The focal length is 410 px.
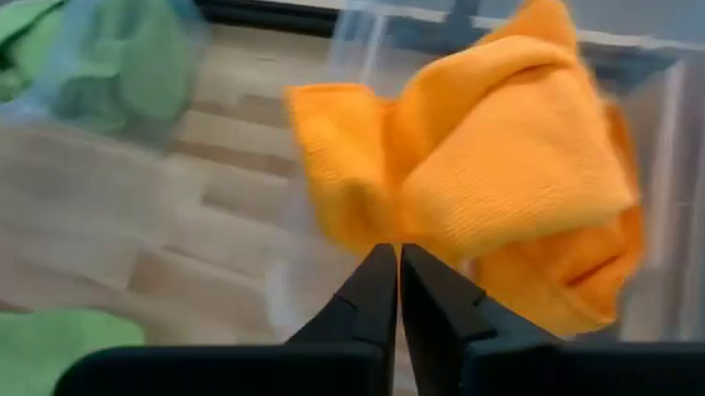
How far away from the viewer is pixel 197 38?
399mm

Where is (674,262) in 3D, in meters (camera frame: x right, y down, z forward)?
(0.230, 0.046, 0.283)

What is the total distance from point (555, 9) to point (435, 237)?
0.150m

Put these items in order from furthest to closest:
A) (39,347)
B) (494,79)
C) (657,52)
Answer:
(39,347) → (657,52) → (494,79)

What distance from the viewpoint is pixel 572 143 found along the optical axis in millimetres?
173

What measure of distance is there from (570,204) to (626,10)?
0.260 m

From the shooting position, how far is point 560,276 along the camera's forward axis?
7.59 inches

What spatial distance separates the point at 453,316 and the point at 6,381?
0.441 meters

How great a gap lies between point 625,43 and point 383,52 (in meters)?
0.198

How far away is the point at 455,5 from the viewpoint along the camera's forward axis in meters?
0.343

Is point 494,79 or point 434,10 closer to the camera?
point 494,79

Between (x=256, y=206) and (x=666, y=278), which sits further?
(x=256, y=206)

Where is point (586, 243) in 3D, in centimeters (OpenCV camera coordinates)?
(11.2, 2.2, 19.2)

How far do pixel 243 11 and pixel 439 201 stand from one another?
1.046 ft

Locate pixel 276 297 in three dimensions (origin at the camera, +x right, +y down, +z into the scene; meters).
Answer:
(-0.064, 0.084, 0.346)

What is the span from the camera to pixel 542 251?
0.194 m

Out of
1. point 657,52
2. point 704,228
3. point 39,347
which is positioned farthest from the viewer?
point 39,347

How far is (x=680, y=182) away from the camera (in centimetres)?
29.2

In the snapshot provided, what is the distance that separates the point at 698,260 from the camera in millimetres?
280

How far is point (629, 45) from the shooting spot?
0.316 meters

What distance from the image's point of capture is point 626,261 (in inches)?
7.74

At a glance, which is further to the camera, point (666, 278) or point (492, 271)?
point (666, 278)

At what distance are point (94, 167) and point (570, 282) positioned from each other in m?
0.427
